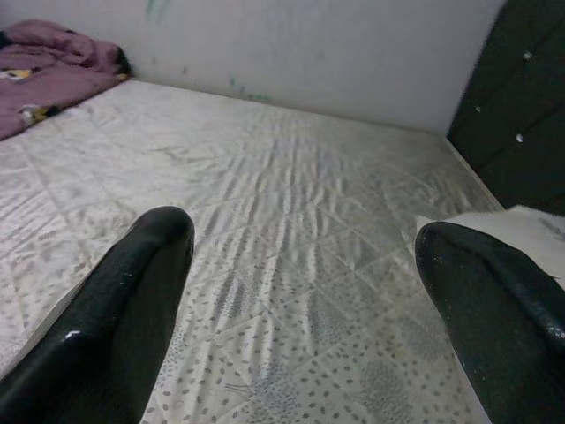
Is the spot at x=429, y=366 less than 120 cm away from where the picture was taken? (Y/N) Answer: Y
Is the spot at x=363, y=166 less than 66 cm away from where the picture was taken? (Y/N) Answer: N
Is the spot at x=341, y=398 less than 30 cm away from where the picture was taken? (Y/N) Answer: N
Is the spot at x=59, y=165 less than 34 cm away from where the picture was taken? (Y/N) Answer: N
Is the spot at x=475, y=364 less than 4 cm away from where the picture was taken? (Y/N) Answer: N
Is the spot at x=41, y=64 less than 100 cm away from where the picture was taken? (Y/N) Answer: N
